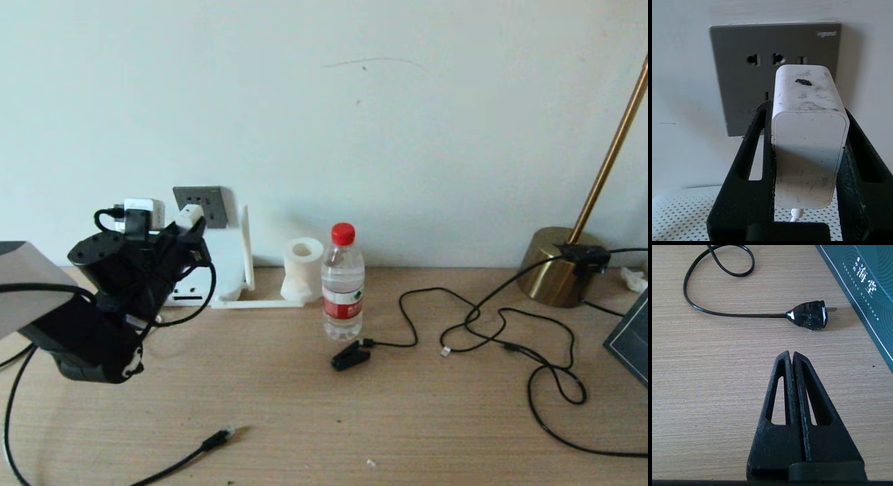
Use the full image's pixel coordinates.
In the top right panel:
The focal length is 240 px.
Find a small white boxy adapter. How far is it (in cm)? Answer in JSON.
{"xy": [808, 131], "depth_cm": 9.5}
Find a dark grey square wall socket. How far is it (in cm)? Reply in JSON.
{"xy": [744, 76], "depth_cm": 18.9}
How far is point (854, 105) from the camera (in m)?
0.22
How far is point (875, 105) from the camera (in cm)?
22.1
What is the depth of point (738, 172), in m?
0.09
